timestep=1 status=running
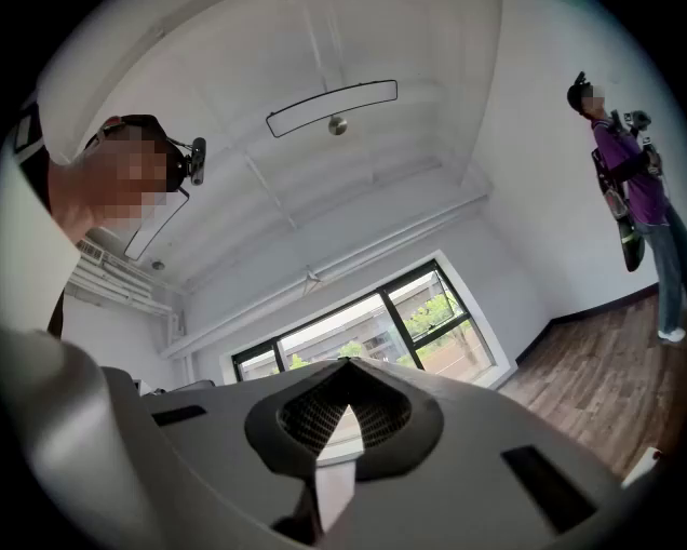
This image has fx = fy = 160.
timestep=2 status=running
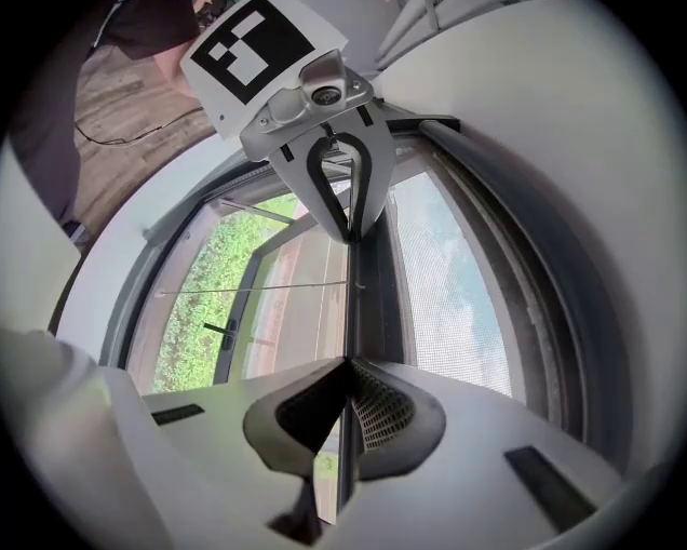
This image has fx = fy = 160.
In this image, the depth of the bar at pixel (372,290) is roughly 0.13 meters.
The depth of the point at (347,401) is 0.10 meters.
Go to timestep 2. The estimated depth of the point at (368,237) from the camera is 0.15 meters.
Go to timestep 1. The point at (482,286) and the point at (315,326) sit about 2.15 meters from each other.
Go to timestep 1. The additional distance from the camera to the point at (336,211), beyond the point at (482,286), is 0.68 meters.
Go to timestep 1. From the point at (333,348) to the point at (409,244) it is 1.64 meters.
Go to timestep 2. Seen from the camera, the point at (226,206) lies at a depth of 0.51 meters.
